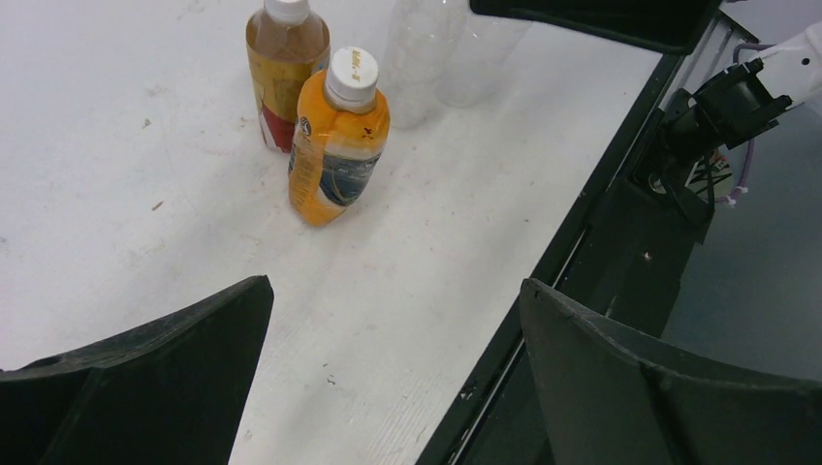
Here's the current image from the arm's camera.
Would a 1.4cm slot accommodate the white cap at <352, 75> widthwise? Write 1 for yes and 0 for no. 0
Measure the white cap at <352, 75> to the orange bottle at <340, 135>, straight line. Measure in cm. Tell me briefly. I'd say 4.1cm.
